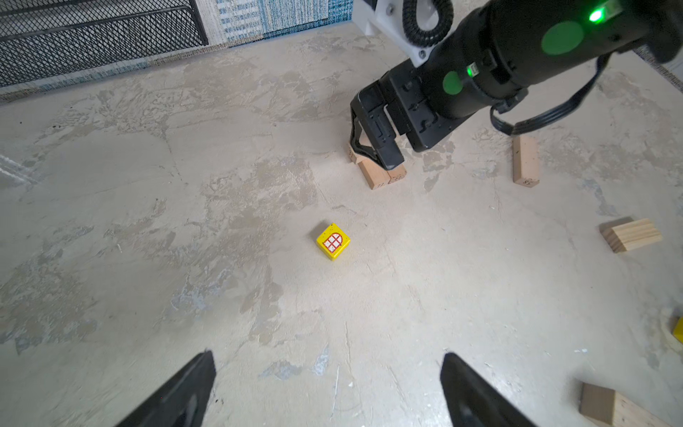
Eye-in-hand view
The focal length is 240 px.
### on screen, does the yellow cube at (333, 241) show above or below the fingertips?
In the photo, the yellow cube at (333, 241) is above the fingertips.

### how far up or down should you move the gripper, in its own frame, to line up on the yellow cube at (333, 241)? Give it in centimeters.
Shift 6.8cm down.

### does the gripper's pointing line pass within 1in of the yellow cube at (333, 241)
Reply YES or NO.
NO.

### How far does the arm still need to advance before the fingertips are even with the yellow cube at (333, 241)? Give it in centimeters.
Estimated 16.6cm.

